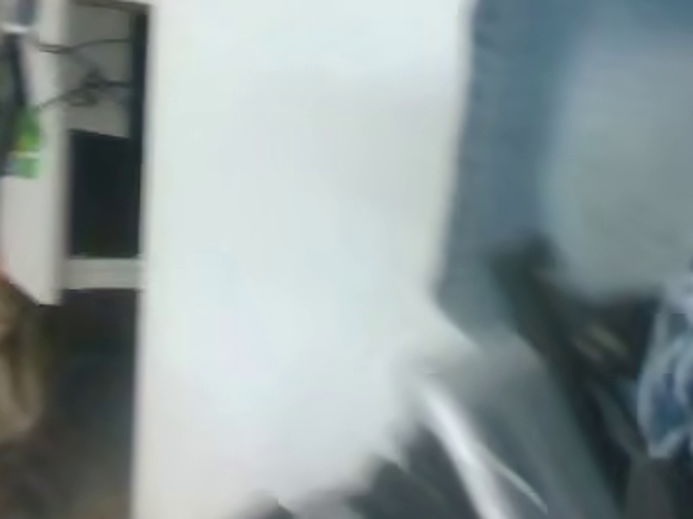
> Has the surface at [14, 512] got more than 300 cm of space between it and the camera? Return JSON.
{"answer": false}
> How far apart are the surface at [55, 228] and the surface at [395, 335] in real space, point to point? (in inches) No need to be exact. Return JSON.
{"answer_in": 45}
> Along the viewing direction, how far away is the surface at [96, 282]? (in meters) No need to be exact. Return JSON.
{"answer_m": 1.67}
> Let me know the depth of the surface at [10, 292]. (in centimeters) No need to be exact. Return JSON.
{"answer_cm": 189}
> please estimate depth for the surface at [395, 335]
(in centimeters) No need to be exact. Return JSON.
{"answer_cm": 57}
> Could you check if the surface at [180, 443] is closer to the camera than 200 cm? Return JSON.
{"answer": true}
